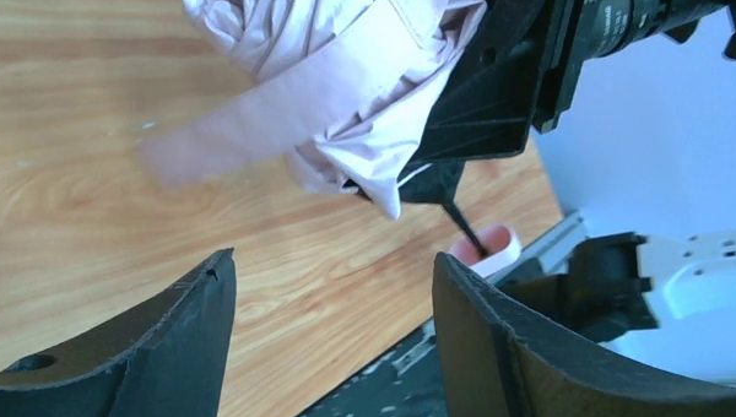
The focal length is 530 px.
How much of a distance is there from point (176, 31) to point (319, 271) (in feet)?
0.67

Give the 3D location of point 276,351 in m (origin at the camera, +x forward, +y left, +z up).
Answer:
(0.354, 0.062, -0.096)

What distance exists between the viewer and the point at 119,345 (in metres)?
0.08

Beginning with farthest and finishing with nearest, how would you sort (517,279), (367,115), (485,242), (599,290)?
1. (517,279)
2. (485,242)
3. (599,290)
4. (367,115)

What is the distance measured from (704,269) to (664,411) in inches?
18.38

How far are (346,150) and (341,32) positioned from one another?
5.4cm

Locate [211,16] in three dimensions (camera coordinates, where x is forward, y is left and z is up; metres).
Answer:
(0.201, 0.061, 0.075)

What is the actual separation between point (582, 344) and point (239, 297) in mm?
284

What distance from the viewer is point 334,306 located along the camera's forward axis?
0.40 meters

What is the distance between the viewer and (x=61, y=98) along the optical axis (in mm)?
292

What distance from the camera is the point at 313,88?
0.665 feet

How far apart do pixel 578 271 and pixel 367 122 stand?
1.159 ft

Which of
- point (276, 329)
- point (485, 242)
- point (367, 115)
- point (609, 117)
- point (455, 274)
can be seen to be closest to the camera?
point (455, 274)

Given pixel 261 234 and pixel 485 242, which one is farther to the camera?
pixel 485 242

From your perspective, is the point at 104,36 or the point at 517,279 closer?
the point at 104,36

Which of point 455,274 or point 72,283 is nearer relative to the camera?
point 455,274

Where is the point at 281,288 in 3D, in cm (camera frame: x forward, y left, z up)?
(37.2, 6.1, -5.6)

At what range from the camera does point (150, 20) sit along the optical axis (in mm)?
351

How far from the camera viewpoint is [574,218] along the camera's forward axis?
81.0 centimetres

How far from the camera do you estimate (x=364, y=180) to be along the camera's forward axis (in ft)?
0.79

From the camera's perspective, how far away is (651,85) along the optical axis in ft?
2.39

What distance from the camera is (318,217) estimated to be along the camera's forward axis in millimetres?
417

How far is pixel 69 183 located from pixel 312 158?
14.4cm
